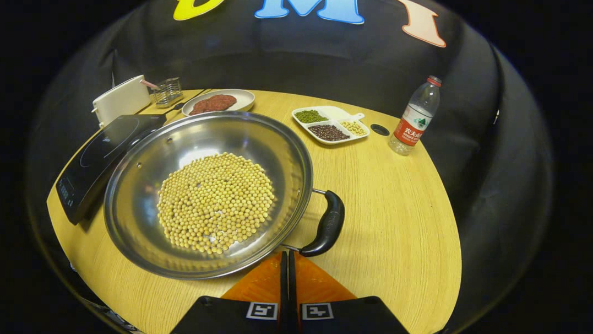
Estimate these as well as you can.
The spot at [339, 261] nearer to the lens than the spot at [213, 189]? Answer: Yes
Find the difference in distance from the camera, the spot at [237, 199] versus the spot at [243, 232]. Answer: 3.2 cm
What's the straight distance from the spot at [339, 261] over to the spot at [257, 202]? Answer: 13.0 cm
Estimate depth: the spot at [367, 233]. Answer: 20.8 cm
For this image, determine the depth of the spot at [205, 186]. Answer: 22.3 cm
